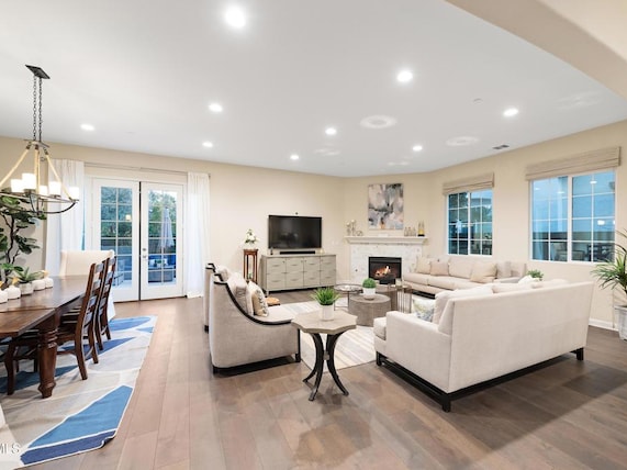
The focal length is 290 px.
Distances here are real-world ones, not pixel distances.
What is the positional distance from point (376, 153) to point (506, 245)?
309cm

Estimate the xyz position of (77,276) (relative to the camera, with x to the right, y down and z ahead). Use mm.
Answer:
(-3240, 565, 4120)

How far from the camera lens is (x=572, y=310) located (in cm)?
285

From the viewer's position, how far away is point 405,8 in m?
2.00

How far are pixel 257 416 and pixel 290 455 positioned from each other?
0.48 m

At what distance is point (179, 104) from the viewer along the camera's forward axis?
367 cm

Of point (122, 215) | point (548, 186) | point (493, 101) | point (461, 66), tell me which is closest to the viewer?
point (461, 66)

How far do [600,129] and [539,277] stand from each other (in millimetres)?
2445

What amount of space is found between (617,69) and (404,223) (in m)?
5.44

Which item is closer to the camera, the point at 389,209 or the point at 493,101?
the point at 493,101

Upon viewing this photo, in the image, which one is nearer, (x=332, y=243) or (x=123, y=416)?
(x=123, y=416)

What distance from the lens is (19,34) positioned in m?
2.45

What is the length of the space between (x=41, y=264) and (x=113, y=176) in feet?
6.41

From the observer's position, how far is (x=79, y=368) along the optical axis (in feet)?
9.04

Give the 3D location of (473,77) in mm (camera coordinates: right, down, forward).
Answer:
(1618, -1588, 2844)

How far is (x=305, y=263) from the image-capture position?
6959 mm

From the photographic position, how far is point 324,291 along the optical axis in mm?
2565

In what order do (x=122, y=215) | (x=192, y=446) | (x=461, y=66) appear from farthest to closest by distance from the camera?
(x=122, y=215)
(x=461, y=66)
(x=192, y=446)

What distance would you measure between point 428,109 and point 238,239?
4.78 metres

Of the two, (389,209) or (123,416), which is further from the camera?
(389,209)

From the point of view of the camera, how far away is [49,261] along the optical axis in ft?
17.2

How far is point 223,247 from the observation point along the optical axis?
659cm

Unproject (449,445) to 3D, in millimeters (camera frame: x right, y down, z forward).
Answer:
(887, 1365, 1843)
